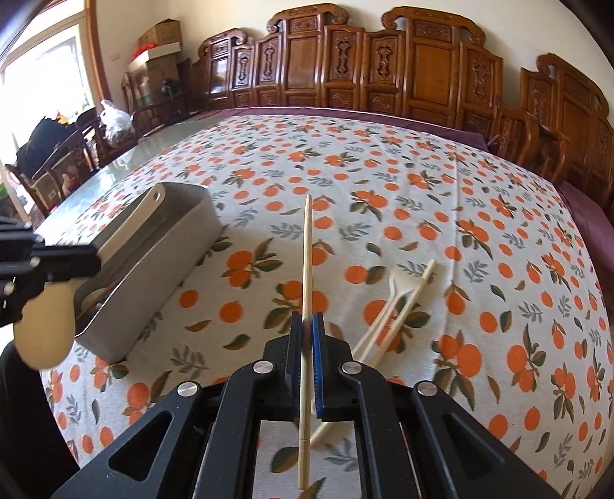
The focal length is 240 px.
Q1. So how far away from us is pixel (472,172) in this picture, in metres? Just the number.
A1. 0.350

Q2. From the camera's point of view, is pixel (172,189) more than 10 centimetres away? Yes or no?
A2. Yes.

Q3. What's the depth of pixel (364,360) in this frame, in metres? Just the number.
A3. 0.155

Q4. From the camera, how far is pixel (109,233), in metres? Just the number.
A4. 0.222

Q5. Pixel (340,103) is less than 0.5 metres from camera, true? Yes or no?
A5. No.

